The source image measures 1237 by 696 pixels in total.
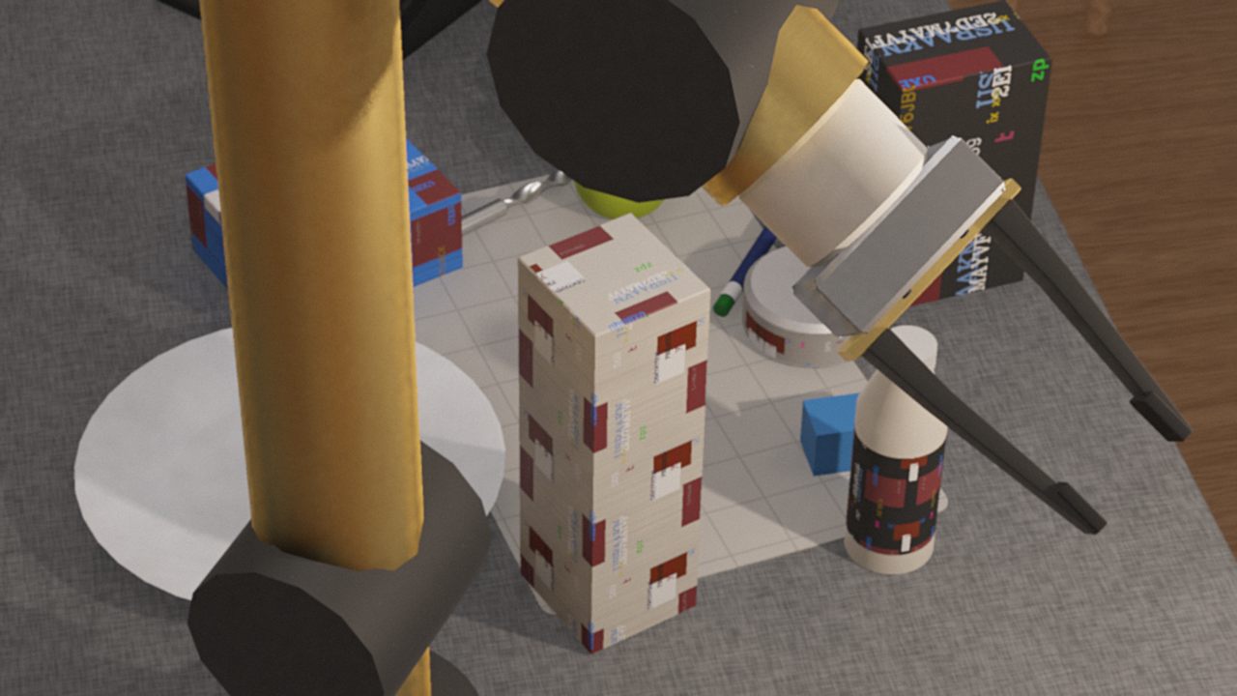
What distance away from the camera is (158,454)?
1.766m

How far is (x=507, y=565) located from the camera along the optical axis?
1.712m

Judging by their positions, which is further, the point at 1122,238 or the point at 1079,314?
the point at 1122,238

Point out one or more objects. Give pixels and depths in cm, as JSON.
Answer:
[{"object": "bottle", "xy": [895, 471], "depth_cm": 165.8}, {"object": "pen", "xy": [741, 273], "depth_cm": 189.3}]

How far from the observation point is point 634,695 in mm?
1639

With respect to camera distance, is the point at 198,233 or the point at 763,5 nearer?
the point at 763,5

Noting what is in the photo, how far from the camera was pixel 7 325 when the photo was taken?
1.862 metres

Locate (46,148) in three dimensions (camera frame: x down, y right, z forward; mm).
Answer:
(-131, -376, 1997)

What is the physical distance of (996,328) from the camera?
187.4cm

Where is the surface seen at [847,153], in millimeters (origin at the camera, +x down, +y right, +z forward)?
(-76, 90, 1193)

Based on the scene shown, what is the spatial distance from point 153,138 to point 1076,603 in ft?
2.302

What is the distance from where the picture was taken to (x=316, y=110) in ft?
4.148

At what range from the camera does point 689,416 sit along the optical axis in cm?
158.8

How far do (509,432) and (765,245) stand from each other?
0.230 m

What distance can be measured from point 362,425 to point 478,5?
0.794 m

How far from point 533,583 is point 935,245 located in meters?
0.542

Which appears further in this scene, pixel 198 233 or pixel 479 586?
pixel 198 233

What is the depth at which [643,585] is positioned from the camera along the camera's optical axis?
164.9 centimetres
